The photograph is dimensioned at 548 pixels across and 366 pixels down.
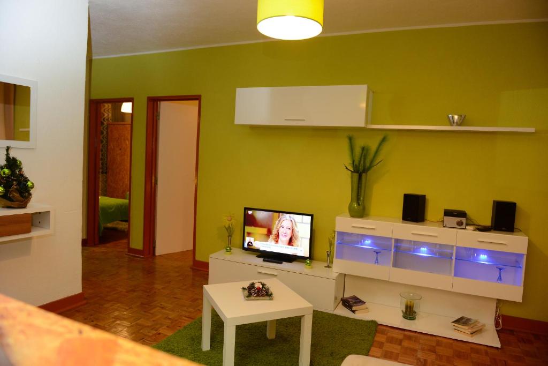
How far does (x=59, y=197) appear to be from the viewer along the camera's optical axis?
3.28 metres

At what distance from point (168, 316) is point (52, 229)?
4.00 feet

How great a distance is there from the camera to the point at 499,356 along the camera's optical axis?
9.89 ft

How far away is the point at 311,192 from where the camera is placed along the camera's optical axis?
13.8ft

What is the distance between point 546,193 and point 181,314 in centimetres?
333

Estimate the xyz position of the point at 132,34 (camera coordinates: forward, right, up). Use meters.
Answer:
(4.36, -1.56, 1.65)

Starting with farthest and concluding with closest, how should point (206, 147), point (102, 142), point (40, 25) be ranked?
1. point (102, 142)
2. point (206, 147)
3. point (40, 25)

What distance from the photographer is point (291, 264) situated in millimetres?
3916

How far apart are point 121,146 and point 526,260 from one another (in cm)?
684

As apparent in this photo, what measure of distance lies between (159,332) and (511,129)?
3.31m

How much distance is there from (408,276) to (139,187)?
354 centimetres

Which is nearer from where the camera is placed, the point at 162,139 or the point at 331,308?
the point at 331,308

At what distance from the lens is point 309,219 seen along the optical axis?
396 cm

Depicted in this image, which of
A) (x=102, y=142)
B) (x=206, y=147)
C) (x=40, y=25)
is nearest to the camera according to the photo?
(x=40, y=25)

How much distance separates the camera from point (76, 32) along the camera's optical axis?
332 centimetres

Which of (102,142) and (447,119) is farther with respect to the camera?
(102,142)

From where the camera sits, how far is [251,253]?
14.2 feet

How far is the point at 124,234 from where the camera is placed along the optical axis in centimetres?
644

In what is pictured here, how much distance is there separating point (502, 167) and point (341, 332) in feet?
6.61

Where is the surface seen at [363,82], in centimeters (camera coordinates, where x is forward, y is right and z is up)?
(392, 89, 100)

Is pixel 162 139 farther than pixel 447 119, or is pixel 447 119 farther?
pixel 162 139

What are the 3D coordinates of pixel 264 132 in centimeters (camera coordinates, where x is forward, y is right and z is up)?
(441, -11, 56)

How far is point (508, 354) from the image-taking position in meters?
3.06
